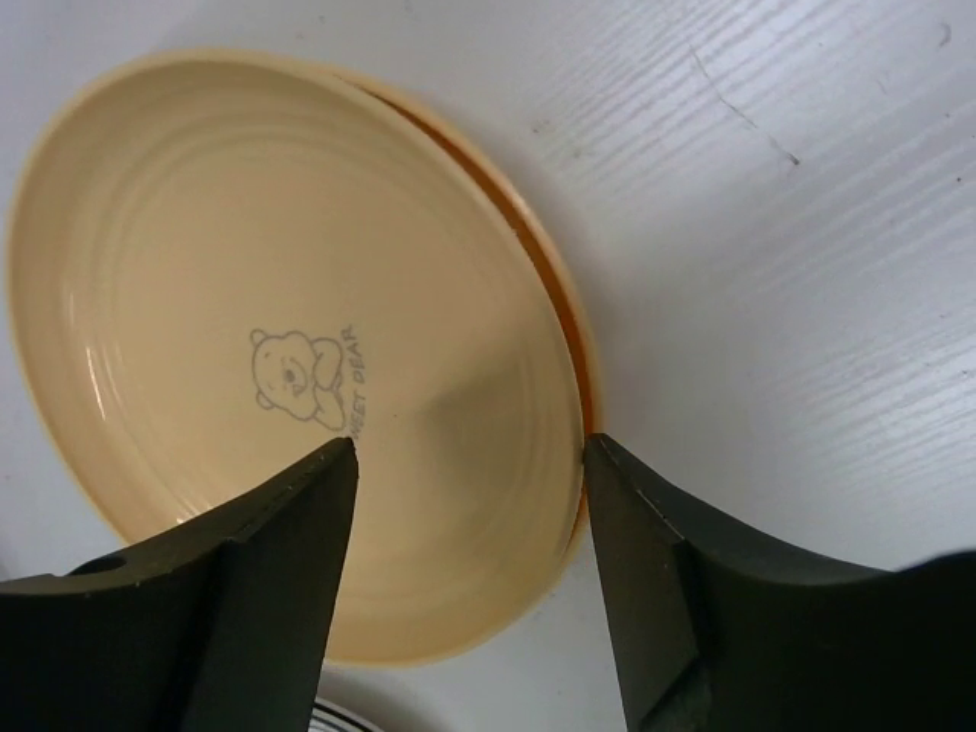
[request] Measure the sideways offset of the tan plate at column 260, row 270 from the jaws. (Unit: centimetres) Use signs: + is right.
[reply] -6.8
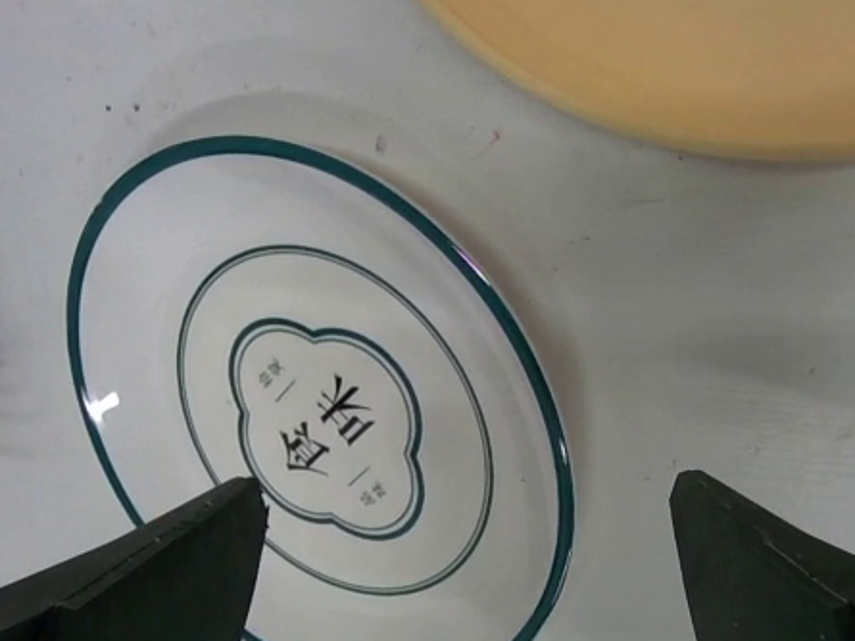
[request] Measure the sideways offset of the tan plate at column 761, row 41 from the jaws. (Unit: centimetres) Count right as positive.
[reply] 5.3
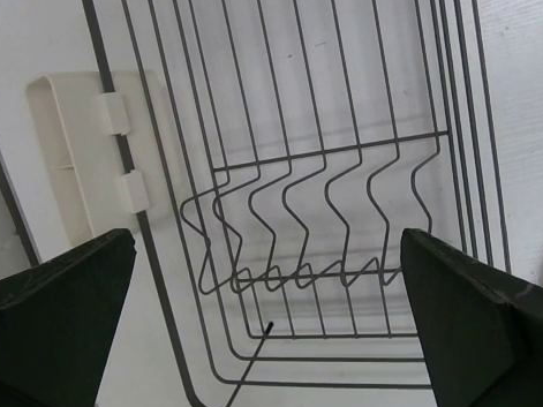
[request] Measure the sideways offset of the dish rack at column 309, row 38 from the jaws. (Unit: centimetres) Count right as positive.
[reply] 3.1
